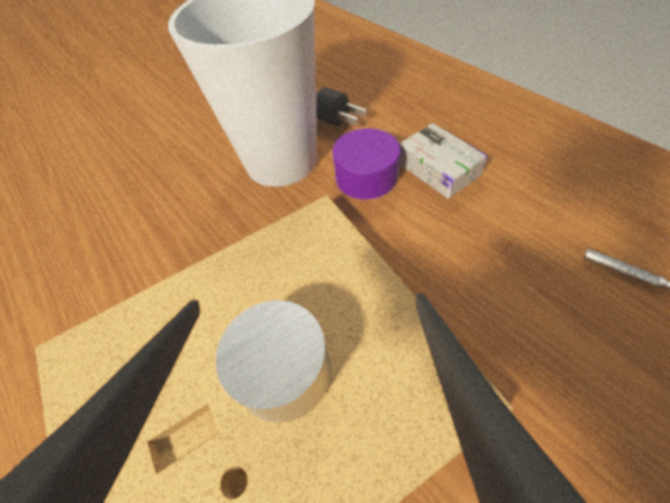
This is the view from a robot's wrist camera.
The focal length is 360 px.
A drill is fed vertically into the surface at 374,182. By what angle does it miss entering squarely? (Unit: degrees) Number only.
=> 90
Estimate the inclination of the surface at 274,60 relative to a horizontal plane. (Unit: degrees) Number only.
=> 83
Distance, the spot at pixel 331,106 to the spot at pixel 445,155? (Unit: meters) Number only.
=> 0.102
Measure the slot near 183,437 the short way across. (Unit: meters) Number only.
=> 0.016
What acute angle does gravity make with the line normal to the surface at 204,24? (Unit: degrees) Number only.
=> 83
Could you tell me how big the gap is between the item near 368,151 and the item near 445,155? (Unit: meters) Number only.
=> 0.004
